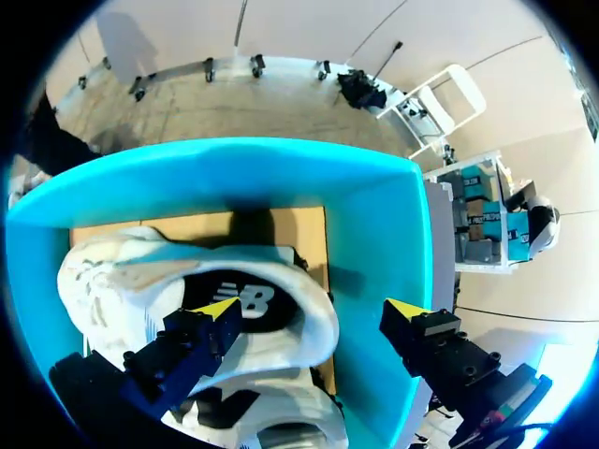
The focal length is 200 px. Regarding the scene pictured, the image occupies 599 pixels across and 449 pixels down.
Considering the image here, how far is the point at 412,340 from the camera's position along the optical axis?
6.9 centimetres

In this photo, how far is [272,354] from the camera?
0.11 m

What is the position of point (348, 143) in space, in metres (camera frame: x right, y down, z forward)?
(0.236, -0.570, 1.199)

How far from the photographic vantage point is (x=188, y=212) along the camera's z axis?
16.0cm

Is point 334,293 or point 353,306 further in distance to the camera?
point 334,293

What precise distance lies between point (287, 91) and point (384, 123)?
2.636 ft

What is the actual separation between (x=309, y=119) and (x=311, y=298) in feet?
4.07

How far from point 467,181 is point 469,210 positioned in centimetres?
21.5

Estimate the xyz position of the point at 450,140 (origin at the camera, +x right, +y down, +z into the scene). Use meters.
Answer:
(1.476, -0.956, 1.571)

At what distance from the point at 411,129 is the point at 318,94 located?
0.79 meters

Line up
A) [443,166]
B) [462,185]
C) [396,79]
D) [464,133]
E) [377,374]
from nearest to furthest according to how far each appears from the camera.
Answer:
1. [377,374]
2. [462,185]
3. [396,79]
4. [464,133]
5. [443,166]

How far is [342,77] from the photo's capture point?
1167mm

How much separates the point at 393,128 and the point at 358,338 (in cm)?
167.5

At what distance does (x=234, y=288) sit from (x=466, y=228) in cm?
150.1

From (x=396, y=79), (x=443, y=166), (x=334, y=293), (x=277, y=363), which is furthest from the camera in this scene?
(x=443, y=166)

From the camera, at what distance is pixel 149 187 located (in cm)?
7.8

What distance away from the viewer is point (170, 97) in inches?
30.01

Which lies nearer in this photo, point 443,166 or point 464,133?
point 464,133

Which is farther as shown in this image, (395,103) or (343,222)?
(395,103)

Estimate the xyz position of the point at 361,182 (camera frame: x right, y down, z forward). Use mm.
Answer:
(34, -33, 132)

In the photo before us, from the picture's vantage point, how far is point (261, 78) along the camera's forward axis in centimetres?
98.5

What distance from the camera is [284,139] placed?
76 millimetres

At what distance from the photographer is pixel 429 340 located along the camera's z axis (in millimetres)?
60
